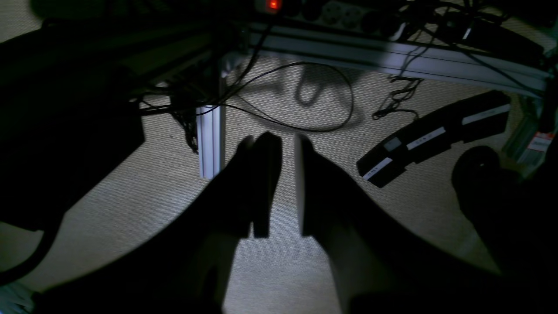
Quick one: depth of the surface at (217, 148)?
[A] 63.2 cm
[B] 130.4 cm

A

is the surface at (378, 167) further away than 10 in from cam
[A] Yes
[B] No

A

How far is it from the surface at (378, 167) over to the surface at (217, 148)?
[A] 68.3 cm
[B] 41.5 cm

B

